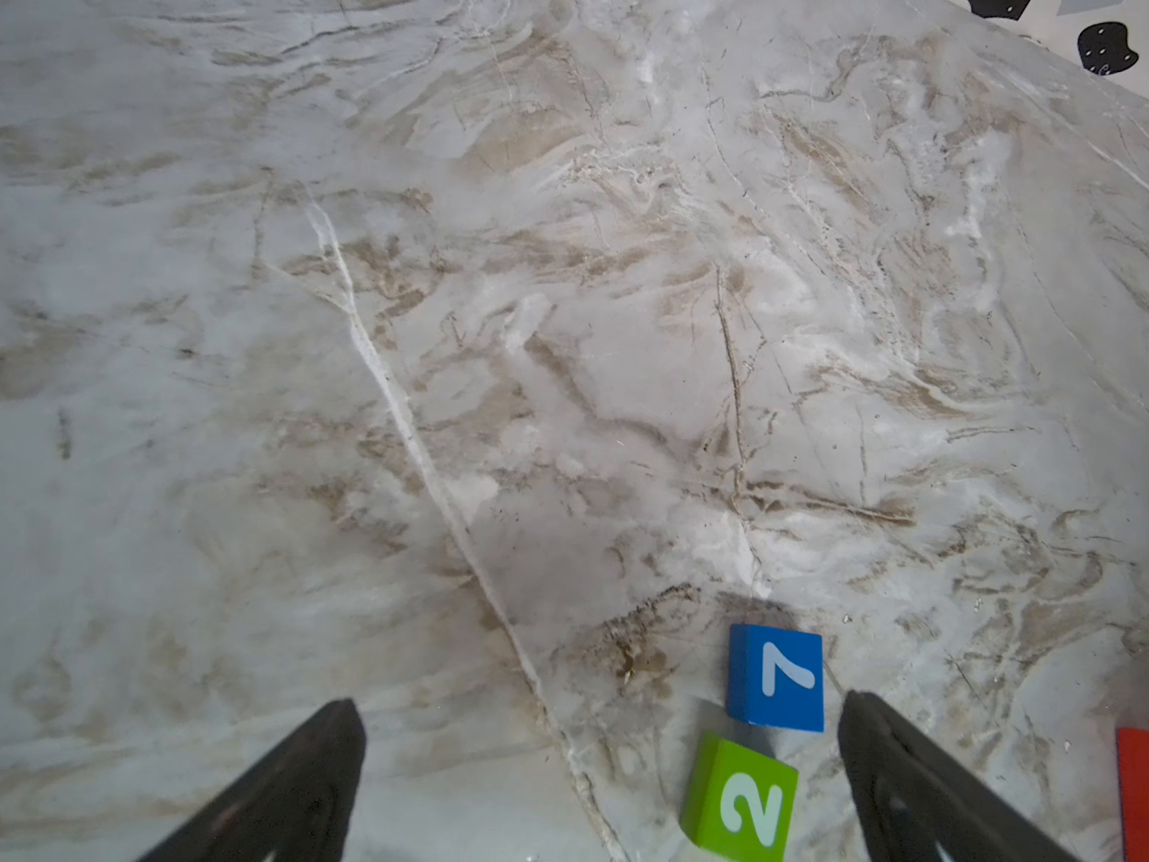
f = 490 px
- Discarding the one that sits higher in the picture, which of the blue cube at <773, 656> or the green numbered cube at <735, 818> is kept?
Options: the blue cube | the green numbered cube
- the green numbered cube
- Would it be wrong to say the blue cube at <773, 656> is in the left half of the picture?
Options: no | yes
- yes
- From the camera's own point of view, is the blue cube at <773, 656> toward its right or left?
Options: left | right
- right
